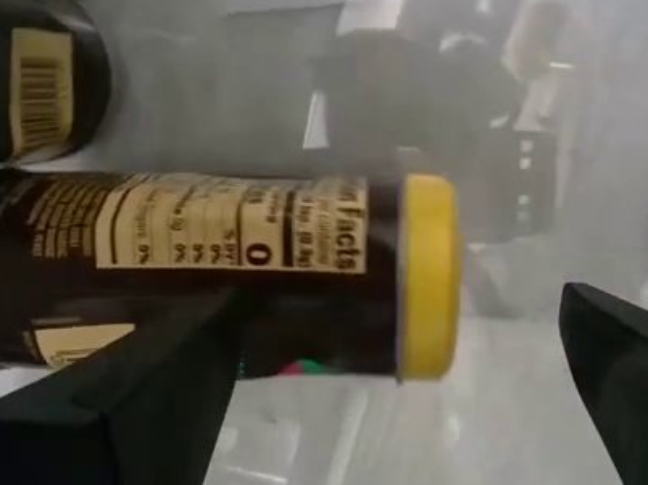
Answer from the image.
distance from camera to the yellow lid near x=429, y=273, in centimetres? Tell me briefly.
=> Seen from the camera, the yellow lid near x=429, y=273 lies at a depth of 10.8 centimetres.
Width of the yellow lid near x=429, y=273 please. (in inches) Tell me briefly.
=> The width of the yellow lid near x=429, y=273 is 0.5 inches.
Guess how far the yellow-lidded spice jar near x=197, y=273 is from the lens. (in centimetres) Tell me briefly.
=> The distance between the lens and the yellow-lidded spice jar near x=197, y=273 is 11.0 centimetres.
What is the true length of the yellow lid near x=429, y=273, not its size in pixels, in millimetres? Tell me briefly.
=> Measured along its longest side, the yellow lid near x=429, y=273 is about 45 millimetres.
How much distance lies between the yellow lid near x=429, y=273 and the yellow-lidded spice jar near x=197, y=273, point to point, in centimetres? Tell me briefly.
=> The yellow lid near x=429, y=273 and the yellow-lidded spice jar near x=197, y=273 are 4.9 centimetres apart.
